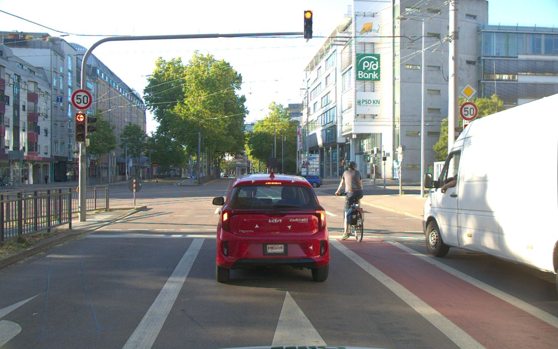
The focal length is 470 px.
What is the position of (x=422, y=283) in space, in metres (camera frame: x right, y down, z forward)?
(2.00, 1.53, 6.75)

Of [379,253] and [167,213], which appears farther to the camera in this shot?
[167,213]

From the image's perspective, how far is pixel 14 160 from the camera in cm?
5716

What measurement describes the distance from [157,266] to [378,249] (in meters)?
4.60

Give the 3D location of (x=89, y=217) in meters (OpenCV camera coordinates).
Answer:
(-6.53, 1.46, 15.73)

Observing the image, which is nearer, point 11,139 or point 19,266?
point 19,266

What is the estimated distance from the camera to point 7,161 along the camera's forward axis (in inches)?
2421

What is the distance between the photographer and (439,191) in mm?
9108

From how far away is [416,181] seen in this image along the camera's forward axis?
63.9 meters

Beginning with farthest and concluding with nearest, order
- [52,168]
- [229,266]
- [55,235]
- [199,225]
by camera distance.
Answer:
[52,168]
[199,225]
[55,235]
[229,266]

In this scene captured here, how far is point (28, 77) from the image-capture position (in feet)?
224

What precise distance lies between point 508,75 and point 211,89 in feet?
139

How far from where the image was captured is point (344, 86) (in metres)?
77.1

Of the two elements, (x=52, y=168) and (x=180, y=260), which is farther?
(x=52, y=168)

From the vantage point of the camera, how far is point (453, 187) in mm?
8484

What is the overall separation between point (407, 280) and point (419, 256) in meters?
2.14

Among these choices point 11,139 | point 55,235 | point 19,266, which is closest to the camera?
point 19,266

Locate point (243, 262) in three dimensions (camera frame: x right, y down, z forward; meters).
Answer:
(-0.54, 1.16, 6.27)

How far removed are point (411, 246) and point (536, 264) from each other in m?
4.19

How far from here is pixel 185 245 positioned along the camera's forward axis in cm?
984

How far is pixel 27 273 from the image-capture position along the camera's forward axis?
23.0 ft

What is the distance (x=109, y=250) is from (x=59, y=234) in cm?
192

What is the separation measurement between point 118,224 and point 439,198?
9.03m
